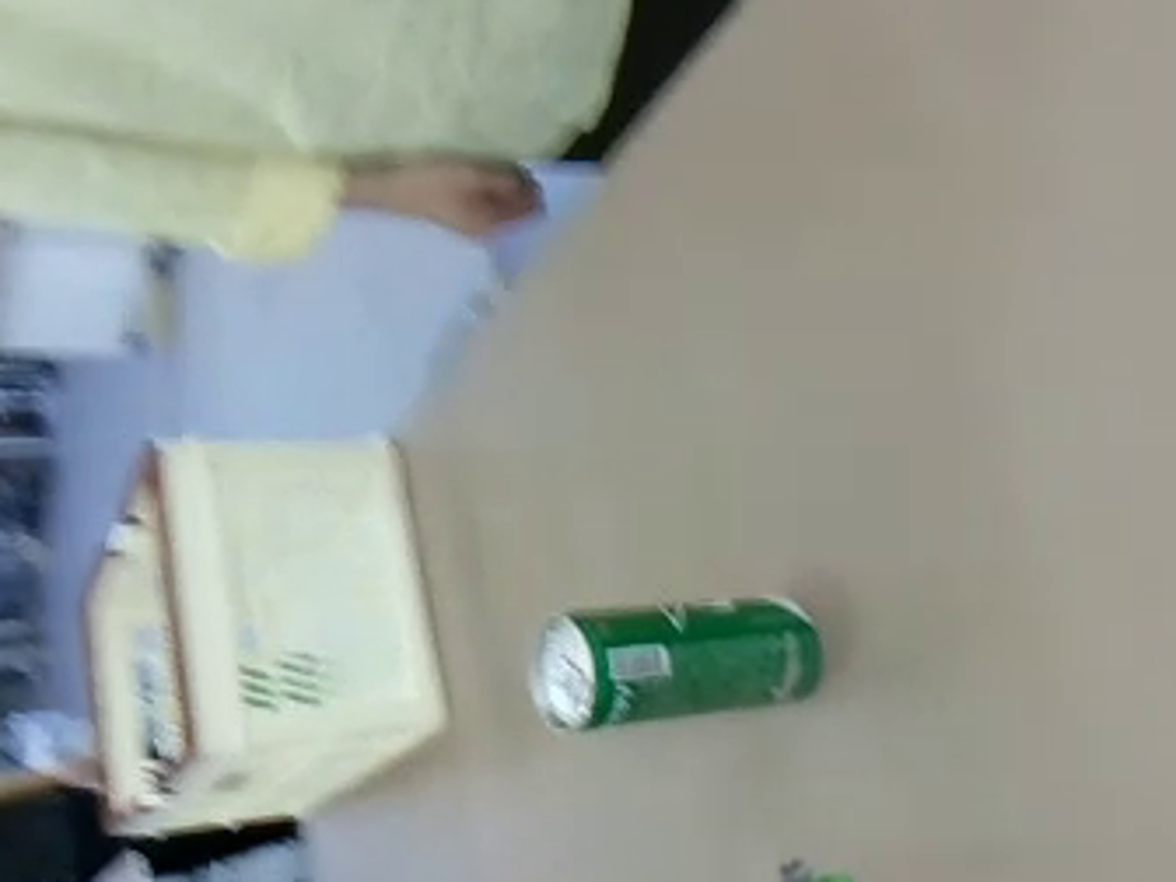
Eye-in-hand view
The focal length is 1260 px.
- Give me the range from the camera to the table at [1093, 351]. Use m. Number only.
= 0.433
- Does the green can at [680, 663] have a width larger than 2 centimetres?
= Yes
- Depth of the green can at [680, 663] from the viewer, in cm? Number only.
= 53.8
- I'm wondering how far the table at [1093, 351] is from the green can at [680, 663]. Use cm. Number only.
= 21.7
